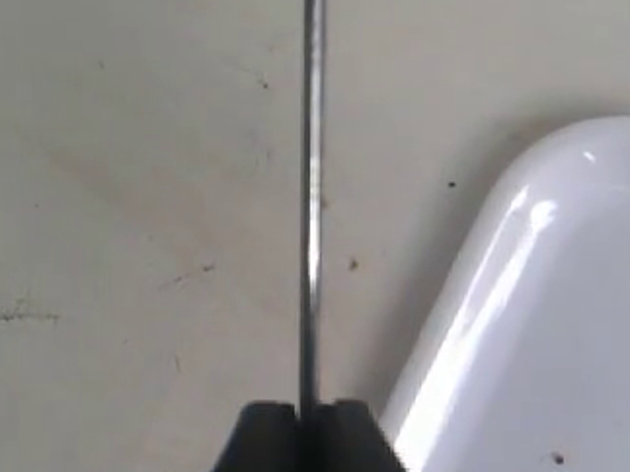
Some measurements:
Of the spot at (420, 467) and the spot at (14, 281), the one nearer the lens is the spot at (420, 467).
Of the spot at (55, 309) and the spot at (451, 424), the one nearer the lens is the spot at (451, 424).
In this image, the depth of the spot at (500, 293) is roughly 0.212 m.
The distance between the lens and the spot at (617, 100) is 0.207 m.
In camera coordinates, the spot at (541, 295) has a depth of 0.208 m.
